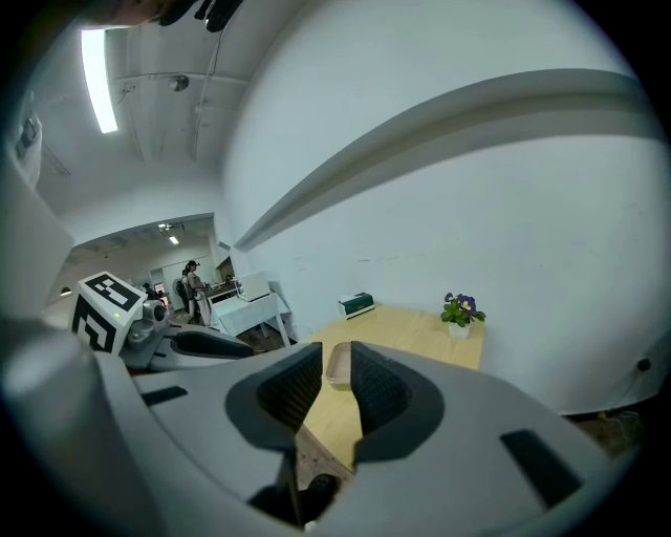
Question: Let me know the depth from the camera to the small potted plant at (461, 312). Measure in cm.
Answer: 36.4 cm.

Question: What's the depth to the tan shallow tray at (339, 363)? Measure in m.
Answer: 0.418 m.

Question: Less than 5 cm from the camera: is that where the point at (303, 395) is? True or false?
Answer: False.

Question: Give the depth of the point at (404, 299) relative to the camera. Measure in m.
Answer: 0.707 m.

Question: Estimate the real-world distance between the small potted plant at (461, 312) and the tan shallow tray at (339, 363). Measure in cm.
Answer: 37.7 cm.

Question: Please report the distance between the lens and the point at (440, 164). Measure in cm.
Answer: 46.2 cm.

